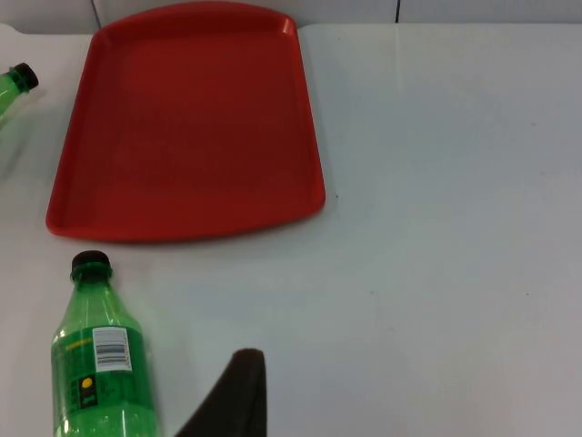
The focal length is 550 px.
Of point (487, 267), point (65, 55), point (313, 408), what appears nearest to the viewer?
point (313, 408)

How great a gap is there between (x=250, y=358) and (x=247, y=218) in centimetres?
39.6

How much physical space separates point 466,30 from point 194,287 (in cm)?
49.5

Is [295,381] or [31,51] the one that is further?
[31,51]

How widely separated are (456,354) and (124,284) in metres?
0.277

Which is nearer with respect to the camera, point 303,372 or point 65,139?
point 303,372

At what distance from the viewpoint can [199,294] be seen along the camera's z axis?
46.5cm

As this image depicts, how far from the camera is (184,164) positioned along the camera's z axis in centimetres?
56.7

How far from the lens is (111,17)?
2.468 ft

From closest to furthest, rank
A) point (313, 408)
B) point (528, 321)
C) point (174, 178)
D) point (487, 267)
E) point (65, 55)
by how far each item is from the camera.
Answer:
point (313, 408), point (528, 321), point (487, 267), point (174, 178), point (65, 55)

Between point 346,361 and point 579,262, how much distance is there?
220 millimetres

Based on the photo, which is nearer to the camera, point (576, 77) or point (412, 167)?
point (412, 167)

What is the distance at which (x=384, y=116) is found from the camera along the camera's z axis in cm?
60.8

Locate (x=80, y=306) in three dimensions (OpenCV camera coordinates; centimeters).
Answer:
(-15.5, 5.3, 41.3)

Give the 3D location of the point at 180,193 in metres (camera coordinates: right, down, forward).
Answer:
(-0.107, -0.040, 0.540)

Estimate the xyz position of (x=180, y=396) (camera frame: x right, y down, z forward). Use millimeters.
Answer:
(-80, 119, 408)

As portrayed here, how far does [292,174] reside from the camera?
0.551 metres

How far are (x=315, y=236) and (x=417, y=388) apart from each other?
0.162m

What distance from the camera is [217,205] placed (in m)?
0.528

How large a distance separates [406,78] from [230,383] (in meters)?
0.609

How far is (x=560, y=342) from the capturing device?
0.425 meters

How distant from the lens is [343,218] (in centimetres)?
51.4

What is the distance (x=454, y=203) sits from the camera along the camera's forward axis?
521 millimetres
